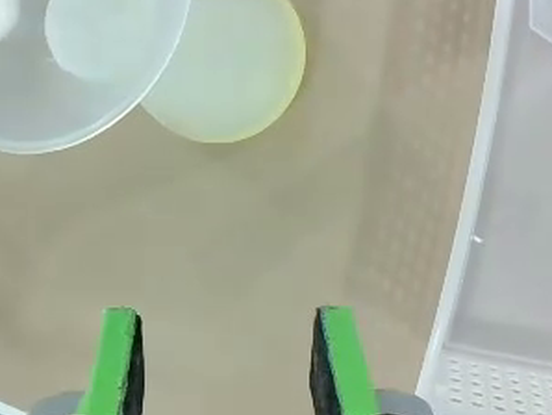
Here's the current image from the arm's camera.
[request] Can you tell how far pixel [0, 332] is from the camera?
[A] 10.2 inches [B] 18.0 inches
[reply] [B]
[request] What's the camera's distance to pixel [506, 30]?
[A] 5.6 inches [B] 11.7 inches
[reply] [B]
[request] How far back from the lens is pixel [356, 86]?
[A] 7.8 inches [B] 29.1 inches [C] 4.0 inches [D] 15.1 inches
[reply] [D]
